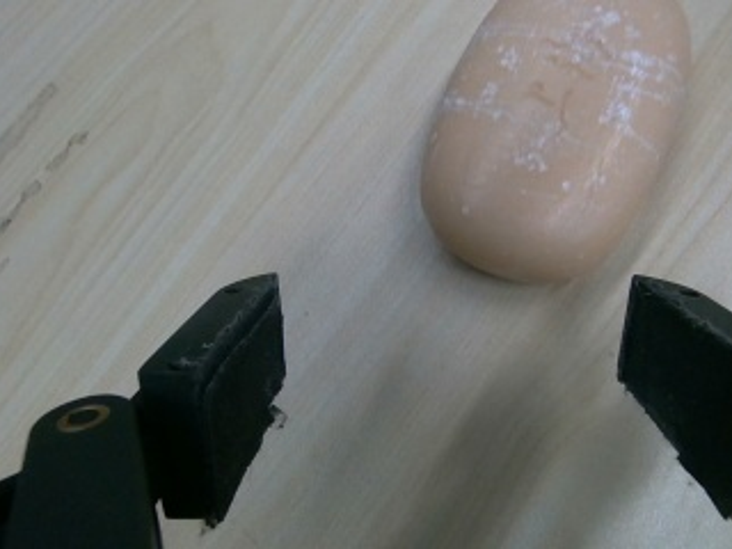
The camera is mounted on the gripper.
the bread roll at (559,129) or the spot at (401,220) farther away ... spot at (401,220)
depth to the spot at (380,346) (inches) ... 5
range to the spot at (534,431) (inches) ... 5
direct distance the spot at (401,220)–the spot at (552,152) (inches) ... 2
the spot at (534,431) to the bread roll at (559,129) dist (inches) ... 3
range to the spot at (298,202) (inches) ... 6
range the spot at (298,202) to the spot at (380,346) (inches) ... 2
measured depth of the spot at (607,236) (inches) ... 4
